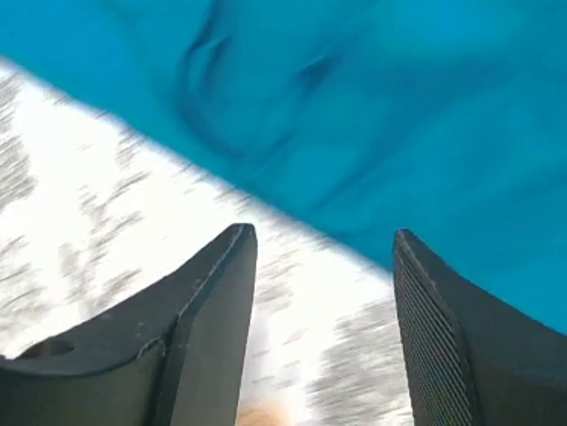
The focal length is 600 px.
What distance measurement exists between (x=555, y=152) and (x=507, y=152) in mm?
21

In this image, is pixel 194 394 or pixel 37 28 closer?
pixel 194 394

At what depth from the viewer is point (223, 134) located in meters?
0.264

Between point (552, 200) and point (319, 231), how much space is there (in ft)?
0.337

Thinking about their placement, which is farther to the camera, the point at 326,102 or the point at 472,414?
the point at 326,102

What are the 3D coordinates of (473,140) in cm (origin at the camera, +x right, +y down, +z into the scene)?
(8.5, -3.2, 25.8)

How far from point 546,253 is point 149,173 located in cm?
17.7

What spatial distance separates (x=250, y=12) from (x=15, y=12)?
0.109 m

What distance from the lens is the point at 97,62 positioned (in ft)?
0.889

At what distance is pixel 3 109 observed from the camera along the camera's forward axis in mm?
276

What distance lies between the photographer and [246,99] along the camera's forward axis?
264mm

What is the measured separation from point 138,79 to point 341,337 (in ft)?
0.474

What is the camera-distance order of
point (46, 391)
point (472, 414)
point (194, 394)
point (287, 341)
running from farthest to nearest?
point (287, 341), point (194, 394), point (472, 414), point (46, 391)

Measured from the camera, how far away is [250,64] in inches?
10.46

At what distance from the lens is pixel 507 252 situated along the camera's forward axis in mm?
250

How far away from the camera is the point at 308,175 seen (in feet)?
0.858

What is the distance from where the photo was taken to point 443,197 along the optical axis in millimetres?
256

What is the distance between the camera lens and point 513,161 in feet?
0.838

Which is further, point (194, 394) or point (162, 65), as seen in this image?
point (162, 65)

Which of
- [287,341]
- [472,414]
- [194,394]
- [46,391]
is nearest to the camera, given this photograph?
[46,391]

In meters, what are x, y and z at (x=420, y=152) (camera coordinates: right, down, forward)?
(0.061, -0.027, 0.259)

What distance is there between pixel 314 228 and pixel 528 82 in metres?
0.117

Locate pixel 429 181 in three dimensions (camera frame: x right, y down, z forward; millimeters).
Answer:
(64, -14, 257)
